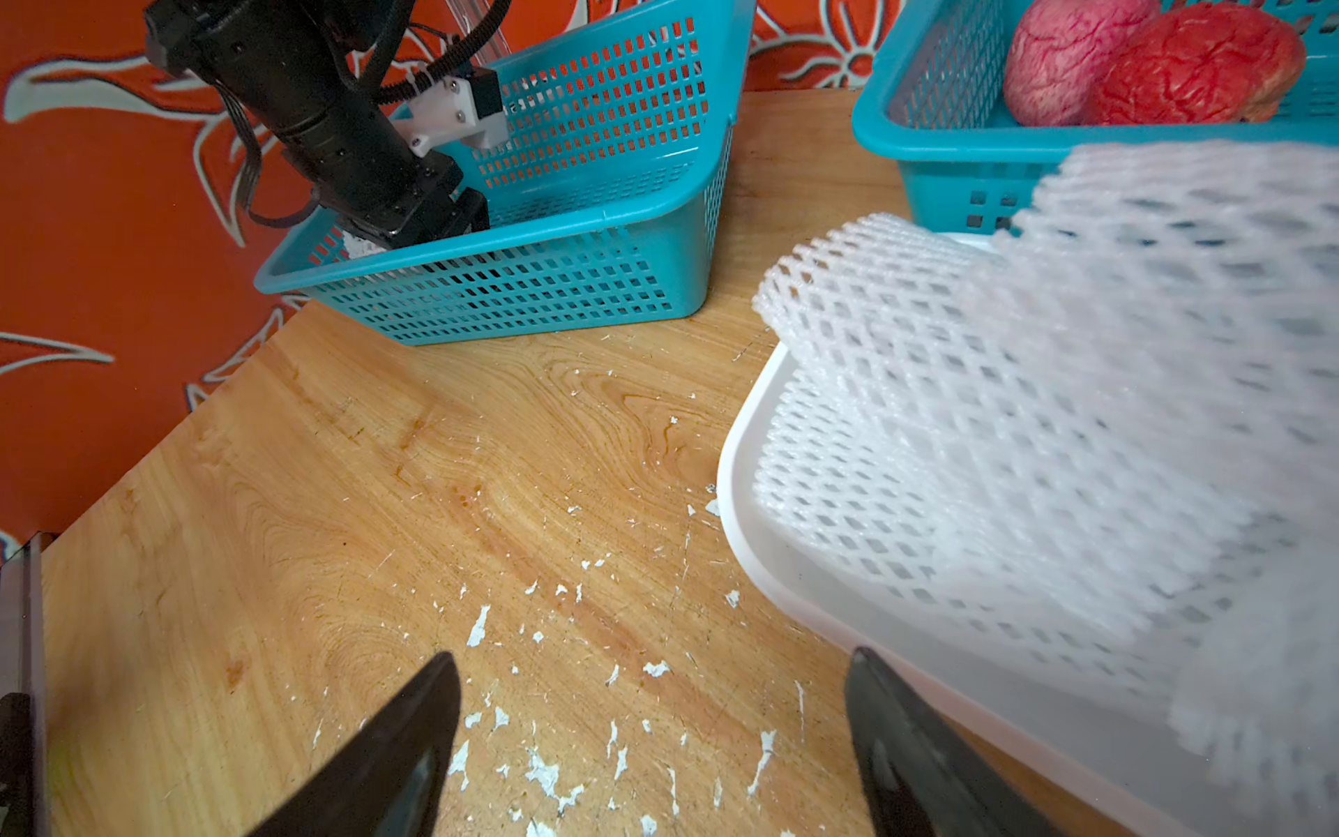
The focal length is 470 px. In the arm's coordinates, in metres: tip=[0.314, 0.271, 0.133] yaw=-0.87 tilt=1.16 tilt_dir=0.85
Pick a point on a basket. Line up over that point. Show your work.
Basket: at (602, 184)
Where the gripper would land: (755, 740)
Offset right in the image ≈ -0.093 m
Offset up in the image ≈ 0.428 m
Image right, in the arm's axes = (cos(yaw), sin(yaw)) = (cos(-0.87), sin(-0.87)) = (0.645, -0.764)
Image up, in the arm's axes = (-sin(yaw), cos(yaw)) = (0.764, 0.645)
Move = offset right × image right + offset up × image up = -0.093 × (0.645, -0.764) + 0.428 × (0.764, 0.645) = (0.267, 0.347) m
Goal = tip + move = (0.314, 0.271) + (0.267, 0.347) = (0.581, 0.618) m
Length of the move = √(0.267² + 0.347²) = 0.438 m
Lined up before the move (within 0.02 m)? 0.438 ≥ 0.02, so no
